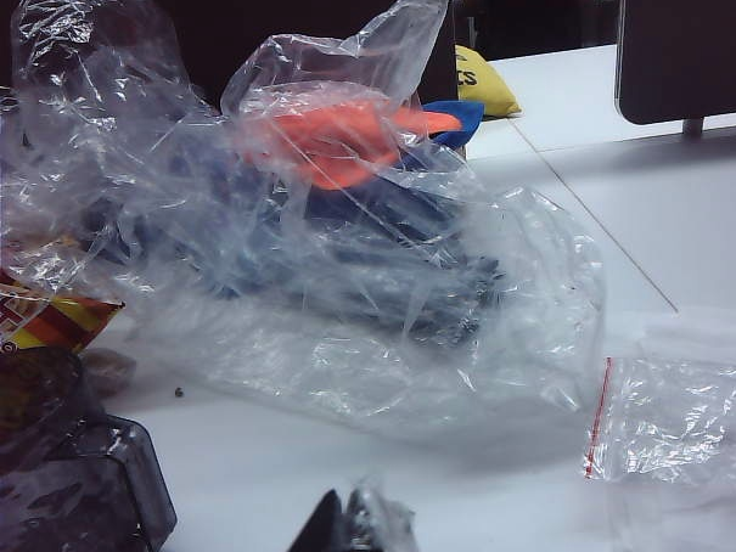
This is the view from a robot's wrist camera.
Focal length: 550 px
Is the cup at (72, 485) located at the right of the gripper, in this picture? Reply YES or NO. NO
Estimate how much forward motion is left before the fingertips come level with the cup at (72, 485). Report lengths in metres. It's 0.084 metres.
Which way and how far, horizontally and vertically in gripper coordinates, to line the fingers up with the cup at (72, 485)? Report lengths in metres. It's 0.125 metres left and 0.110 metres down.
